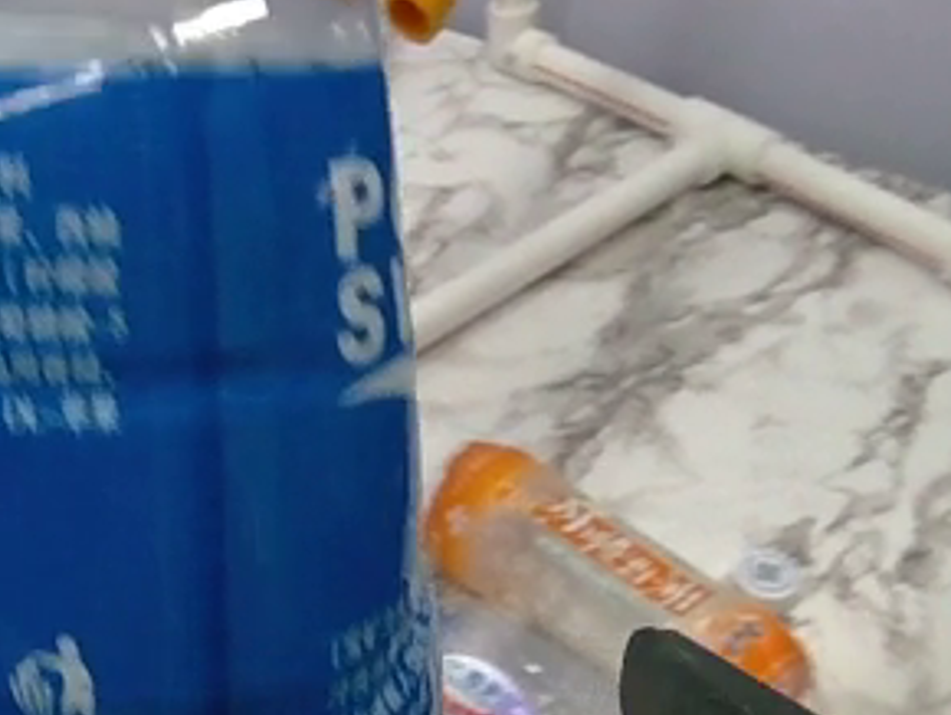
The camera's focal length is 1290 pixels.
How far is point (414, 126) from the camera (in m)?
0.885
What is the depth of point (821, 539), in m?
0.608
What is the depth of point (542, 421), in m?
0.677
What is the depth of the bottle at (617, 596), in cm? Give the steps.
Real span ≈ 5.6 cm
Endpoints: (584, 654), (649, 540)
Span in pixels = √((649 - 584)² + (654 - 540)²) = 131 px
Depth = focal length · real span / span in pixels = 1290 · 5.6 / 131 = 55.1 cm
